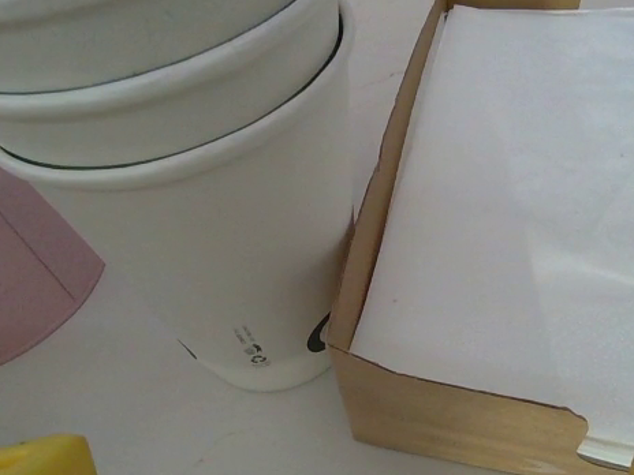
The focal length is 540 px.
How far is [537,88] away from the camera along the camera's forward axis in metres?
0.20

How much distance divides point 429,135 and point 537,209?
49 mm

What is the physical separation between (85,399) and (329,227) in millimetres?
121

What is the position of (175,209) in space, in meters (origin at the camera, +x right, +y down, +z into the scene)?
(-0.028, -0.005, 0.109)

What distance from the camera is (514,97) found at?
0.655ft

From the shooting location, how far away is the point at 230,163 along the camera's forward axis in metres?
0.10

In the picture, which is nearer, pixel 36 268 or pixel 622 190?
pixel 622 190

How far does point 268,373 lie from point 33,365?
4.06 inches

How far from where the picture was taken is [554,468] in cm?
13.3

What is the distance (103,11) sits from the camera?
0.08 meters

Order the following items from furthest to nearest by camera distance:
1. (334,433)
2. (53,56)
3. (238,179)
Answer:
(334,433), (238,179), (53,56)

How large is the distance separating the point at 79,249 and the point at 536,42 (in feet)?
0.68

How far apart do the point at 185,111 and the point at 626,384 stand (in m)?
0.11

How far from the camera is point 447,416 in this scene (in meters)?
0.13

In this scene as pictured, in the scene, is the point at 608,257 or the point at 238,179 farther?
the point at 608,257

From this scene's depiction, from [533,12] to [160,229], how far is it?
0.675 feet

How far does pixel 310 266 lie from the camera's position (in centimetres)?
14.2

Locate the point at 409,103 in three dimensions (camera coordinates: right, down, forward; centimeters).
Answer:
(3.5, -5.0, 20.4)

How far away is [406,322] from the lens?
14.3 centimetres

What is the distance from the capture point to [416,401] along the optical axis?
0.414ft

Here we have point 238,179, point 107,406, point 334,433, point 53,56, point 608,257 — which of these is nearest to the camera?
point 53,56

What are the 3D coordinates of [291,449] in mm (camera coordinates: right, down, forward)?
(-8, 68, 168)

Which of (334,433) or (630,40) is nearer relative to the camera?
(334,433)
